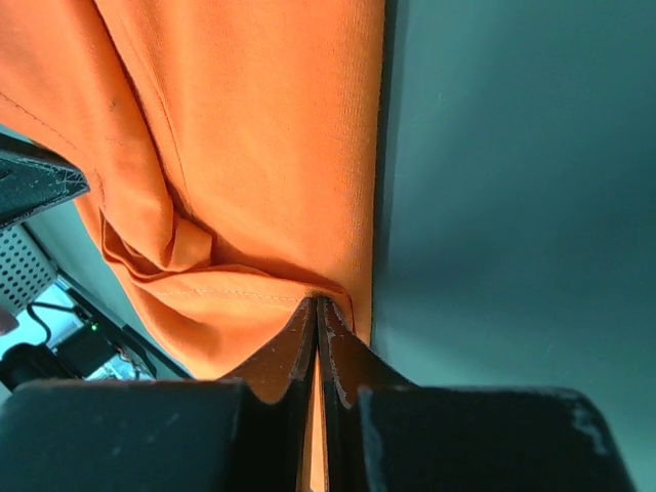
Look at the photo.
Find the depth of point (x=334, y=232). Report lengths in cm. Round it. I'd say 12 cm.
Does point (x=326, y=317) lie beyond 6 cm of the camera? Yes
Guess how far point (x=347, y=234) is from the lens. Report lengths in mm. The camera is 118 mm from point (x=347, y=234).
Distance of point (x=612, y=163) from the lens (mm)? The depth is 71 mm.
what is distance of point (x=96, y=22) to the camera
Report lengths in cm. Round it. 13 cm from the camera.
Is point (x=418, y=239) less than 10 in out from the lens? Yes
